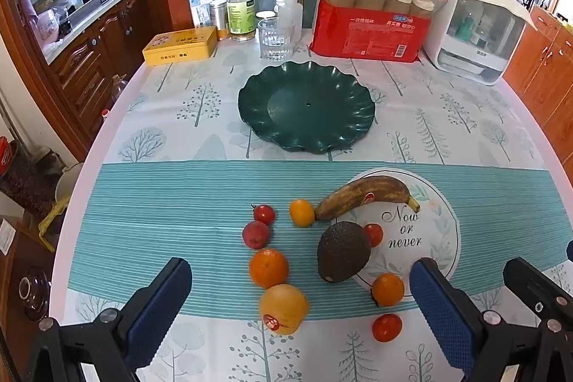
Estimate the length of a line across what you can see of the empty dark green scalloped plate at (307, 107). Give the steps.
Actual span ≈ 24.2 cm
Edge pixels: (237, 100), (375, 113)
Span in the image = √((375 - 237)² + (113 - 100)²) = 139 px
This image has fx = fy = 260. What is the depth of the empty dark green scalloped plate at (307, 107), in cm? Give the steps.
Distance from the camera = focal length · actual span / span in the image = 260 · 24.2 / 139 = 45.3 cm
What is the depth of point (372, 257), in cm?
32.0
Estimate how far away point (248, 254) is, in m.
0.315
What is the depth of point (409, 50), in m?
0.555
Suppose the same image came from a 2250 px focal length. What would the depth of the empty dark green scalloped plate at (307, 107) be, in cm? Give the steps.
Distance from the camera = focal length · actual span / span in the image = 2250 · 24.2 / 139 = 391.7 cm
